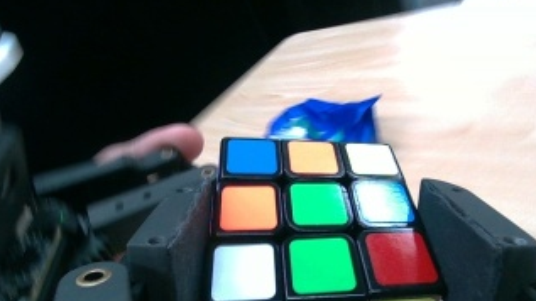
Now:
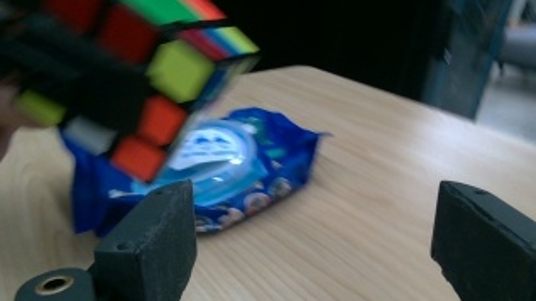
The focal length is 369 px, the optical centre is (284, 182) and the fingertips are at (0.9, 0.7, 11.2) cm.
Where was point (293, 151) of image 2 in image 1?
[354, 131]
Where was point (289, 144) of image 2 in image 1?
[345, 125]
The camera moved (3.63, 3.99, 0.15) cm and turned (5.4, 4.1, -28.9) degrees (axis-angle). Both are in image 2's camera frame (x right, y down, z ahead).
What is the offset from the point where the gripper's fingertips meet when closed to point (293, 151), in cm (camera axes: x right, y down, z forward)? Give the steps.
In image 1: (354, 131)
Lens distortion: small
Corrected for the turn = (354, 131) rotated by (-5.4, -4.1, 28.9) degrees = (335, 198)
Disparity in y = 198 - 151 = 47 px
Pixels from centre = 198 - 182 = 16 px
Depth = (focal length * move down - pixels from centre * move ahead) / disparity = (369 * 3.99 - 16 * 0.15) / 47 = (1472.31 - 2.4) / 47 = 1469.91 / 47 = 31.3 cm
Right of the camera = (x - centre x) * depth / focal length = (293 - 284) * 31.3 / 369 = 0.8 cm
Down from the camera = (y - centre y) * depth / focal length = (151 - 182) * 31.3 / 369 = -2.6 cm
From the fingertips = (right, down, depth) - fingertips = (0.8, -2.6, 31.3) - (0.9, 0.7, 11.2) = (-0.1, -3.3, 20.1) cm
Between the fingers? no
